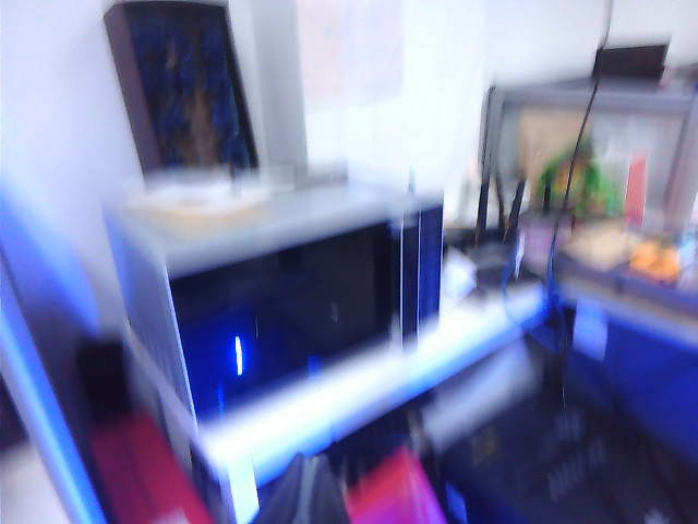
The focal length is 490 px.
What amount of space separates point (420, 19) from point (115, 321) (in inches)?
39.46

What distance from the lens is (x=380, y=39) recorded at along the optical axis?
1.132m

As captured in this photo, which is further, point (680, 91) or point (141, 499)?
point (680, 91)

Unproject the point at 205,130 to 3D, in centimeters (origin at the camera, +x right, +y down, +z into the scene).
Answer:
(-31.8, -27.6, 103.5)

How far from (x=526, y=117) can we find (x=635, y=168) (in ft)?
1.122

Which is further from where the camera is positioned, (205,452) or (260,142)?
(260,142)

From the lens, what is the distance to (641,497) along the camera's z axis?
0.848 metres

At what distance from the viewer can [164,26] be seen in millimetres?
956

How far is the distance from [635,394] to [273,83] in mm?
1007

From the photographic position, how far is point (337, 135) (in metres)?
1.140

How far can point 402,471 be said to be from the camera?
853mm

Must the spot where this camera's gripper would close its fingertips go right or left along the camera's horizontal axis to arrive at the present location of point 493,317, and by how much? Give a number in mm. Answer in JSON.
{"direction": "right", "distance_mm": 270}

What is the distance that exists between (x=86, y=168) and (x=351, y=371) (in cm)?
68.2

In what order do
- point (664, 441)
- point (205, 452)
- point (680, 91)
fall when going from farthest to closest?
1. point (680, 91)
2. point (664, 441)
3. point (205, 452)

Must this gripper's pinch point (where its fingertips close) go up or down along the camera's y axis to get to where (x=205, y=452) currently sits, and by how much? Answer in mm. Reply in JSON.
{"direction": "down", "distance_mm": 219}

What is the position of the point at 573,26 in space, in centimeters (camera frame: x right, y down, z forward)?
(77.7, -85.4, 179.9)

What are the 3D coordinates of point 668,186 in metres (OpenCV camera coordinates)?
(0.760, -0.189, 1.222)

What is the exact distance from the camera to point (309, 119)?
1081mm

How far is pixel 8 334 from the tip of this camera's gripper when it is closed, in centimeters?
44.4

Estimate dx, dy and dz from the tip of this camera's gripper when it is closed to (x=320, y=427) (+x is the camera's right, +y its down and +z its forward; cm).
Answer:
(-4.9, 21.5, 67.0)

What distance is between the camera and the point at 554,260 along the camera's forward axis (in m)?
1.060

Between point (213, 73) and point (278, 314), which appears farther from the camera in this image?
point (213, 73)

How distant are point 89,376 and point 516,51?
1.565 metres

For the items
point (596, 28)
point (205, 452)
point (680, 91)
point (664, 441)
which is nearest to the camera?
point (205, 452)

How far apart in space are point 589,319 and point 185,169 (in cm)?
87.4

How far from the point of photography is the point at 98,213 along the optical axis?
1.045m

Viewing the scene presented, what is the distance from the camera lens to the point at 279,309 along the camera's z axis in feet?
2.265
